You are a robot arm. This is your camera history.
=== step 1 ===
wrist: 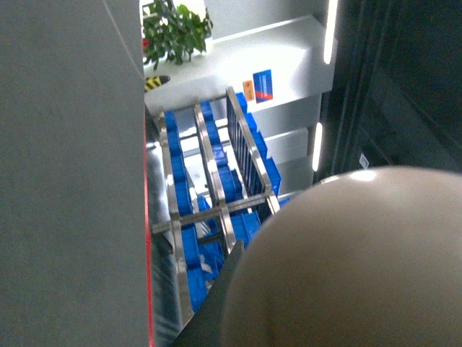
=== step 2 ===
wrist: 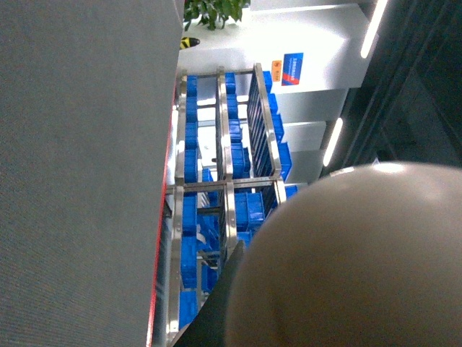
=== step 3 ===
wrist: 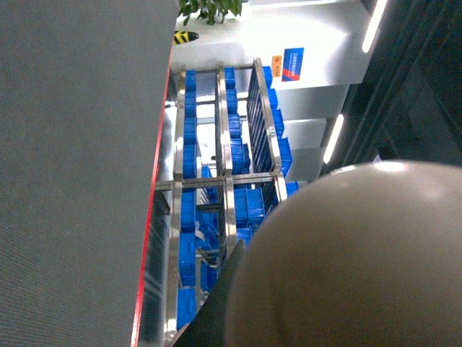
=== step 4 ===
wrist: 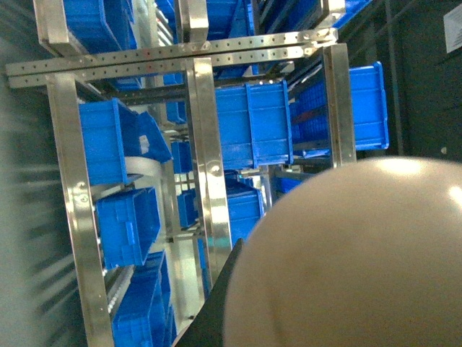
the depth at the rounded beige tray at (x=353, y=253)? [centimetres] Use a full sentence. The rounded beige tray at (x=353, y=253) lies at roughly 5.7 centimeters from the camera.
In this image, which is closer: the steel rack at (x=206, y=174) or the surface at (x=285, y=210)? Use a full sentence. Between the steel rack at (x=206, y=174) and the surface at (x=285, y=210), the one more in the foreground is the surface at (x=285, y=210).
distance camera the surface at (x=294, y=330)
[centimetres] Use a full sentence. The estimated depth of the surface at (x=294, y=330) from the camera is 5.7 centimeters.
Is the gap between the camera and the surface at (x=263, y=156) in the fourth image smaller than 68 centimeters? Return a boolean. False
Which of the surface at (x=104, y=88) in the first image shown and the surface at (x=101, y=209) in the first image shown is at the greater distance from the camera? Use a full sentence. Looking at the surface at (x=104, y=88) in the first image shown and the surface at (x=101, y=209) in the first image shown, the one further back is the surface at (x=104, y=88) in the first image shown.
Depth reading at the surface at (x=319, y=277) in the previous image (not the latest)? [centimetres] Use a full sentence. Seen from the camera, the surface at (x=319, y=277) in the previous image (not the latest) lies at a depth of 6.7 centimeters.
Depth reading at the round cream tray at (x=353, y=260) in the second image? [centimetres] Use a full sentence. The round cream tray at (x=353, y=260) in the second image is at a depth of 6.4 centimeters.
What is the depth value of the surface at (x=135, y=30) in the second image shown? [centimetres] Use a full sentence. The surface at (x=135, y=30) in the second image shown is at a depth of 56.9 centimeters.
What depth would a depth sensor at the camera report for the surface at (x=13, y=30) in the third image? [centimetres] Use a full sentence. In camera coordinates, the surface at (x=13, y=30) in the third image has a depth of 23.8 centimeters.
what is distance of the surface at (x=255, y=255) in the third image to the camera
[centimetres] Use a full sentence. The estimated depth of the surface at (x=255, y=255) in the third image from the camera is 8.4 centimeters.
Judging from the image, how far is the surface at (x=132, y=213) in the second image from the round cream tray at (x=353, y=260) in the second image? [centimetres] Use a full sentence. A string stretched from the surface at (x=132, y=213) in the second image to the round cream tray at (x=353, y=260) in the second image would measure 45.5 centimeters.
